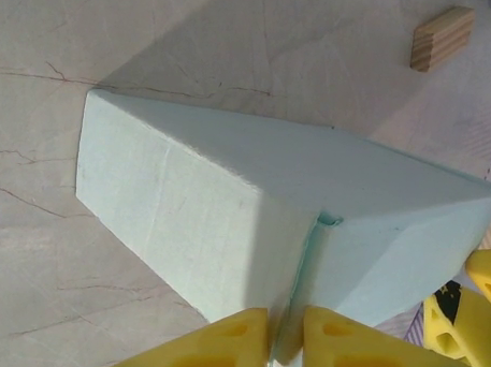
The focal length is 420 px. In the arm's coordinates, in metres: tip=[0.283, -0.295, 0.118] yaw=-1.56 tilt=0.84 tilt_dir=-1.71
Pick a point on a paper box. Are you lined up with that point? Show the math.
Paper box: at (264, 224)
Where the gripper would land if lowered vertically: (200, 268)
Gap right in the picture ≈ 0.008 m
Gap up in the picture ≈ 0.020 m
Picture right, in the arm's axes = (cos(yaw), sin(yaw)) = (cos(-1.56), sin(-1.56)) = (0.011, -1.000)
Picture up, in the arm's axes = (-sin(yaw), cos(yaw)) = (1.000, 0.011)
Move = gap right · picture right + gap up · picture up = 0.008 · (0.011, -1.000) + 0.020 · (1.000, 0.011) = (0.020, -0.008) m
Target = tip + move = (0.283, -0.295) + (0.020, -0.008) = (0.303, -0.303) m
Distance to move = √(0.020² + (-0.008)²) = 0.022 m
Lined up (within 0.02 m)? 0.022 ≥ 0.02, so no
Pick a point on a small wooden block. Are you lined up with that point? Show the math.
Small wooden block: at (442, 38)
Where the gripper would land if lowered vertically: (200, 268)
Gap right in the picture ≈ 0.247 m
Gap up in the picture ≈ 0.003 m
Picture right, in the arm's axes = (cos(yaw), sin(yaw)) = (cos(-1.56), sin(-1.56)) = (0.011, -1.000)
Picture up, in the arm's axes = (-sin(yaw), cos(yaw)) = (1.000, 0.011)
Move = gap right · picture right + gap up · picture up = 0.247 · (0.011, -1.000) + 0.003 · (1.000, 0.011) = (0.006, -0.247) m
Target = tip + move = (0.283, -0.295) + (0.006, -0.247) = (0.289, -0.542) m
Distance to move = √(0.006² + (-0.247)²) = 0.247 m
Lined up (within 0.02 m)? 0.247 ≥ 0.02, so no
